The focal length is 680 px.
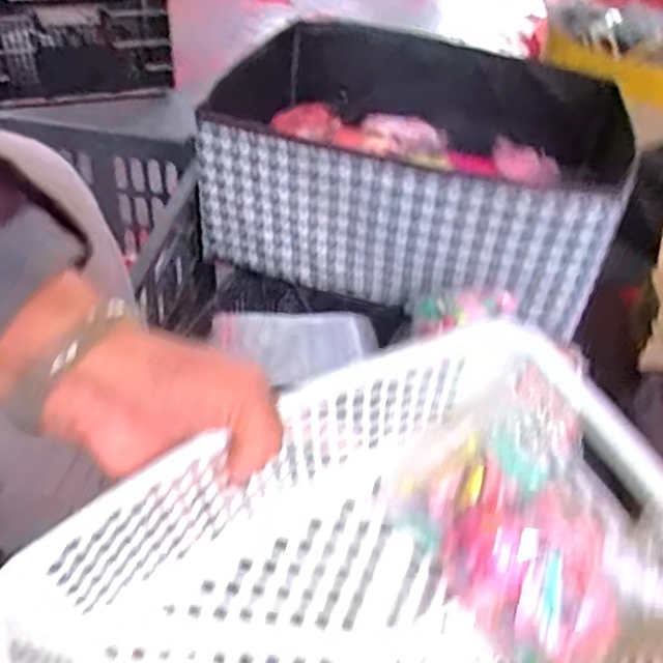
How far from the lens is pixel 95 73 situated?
1.497 meters

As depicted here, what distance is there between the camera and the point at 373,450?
40.6 cm

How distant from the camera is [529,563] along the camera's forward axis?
1.109 feet

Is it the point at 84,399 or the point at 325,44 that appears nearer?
the point at 84,399

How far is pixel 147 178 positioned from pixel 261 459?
629 mm

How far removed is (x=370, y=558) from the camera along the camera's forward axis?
384mm

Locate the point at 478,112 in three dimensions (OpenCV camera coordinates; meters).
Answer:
(0.184, -0.276, 0.859)

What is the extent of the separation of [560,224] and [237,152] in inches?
11.87

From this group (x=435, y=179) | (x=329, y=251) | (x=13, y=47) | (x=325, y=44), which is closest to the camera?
(x=435, y=179)

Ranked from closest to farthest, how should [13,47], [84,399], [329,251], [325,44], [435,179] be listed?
1. [84,399]
2. [435,179]
3. [329,251]
4. [325,44]
5. [13,47]

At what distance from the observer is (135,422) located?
302 millimetres

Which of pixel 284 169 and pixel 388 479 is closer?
pixel 388 479

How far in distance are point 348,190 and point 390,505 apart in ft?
1.093

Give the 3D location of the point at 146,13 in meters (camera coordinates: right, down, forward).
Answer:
(-0.401, -0.688, 1.481)

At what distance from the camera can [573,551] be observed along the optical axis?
0.336m

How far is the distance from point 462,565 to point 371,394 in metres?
0.099

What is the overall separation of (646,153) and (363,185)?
0.782 metres

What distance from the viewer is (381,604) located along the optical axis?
377mm

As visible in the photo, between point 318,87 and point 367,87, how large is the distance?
0.072 m

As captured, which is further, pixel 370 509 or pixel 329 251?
pixel 329 251

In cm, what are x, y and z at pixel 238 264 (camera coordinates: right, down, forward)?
(-10.3, -7.4, 75.7)

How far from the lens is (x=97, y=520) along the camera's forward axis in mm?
297

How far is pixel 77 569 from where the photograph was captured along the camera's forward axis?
0.308m
